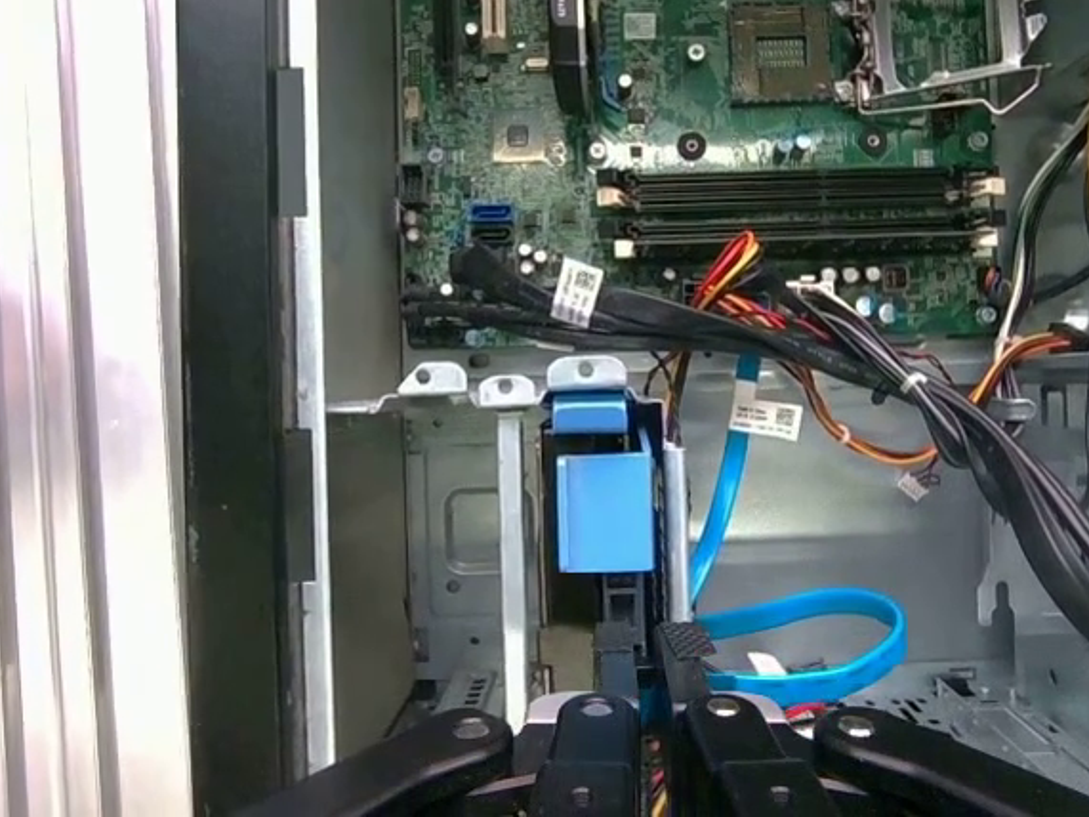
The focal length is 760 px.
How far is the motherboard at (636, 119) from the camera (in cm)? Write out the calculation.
Physical size ~ 24.1 cm
Endpoints: (401, 119), (990, 119)
Apparent size = 990 - 401 = 589 px
Distance = focal length * physical size / apparent size = 760 * 24.1 / 589 = 31.1 cm
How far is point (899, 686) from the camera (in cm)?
31.6
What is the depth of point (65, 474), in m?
0.33
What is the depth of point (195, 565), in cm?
15.1
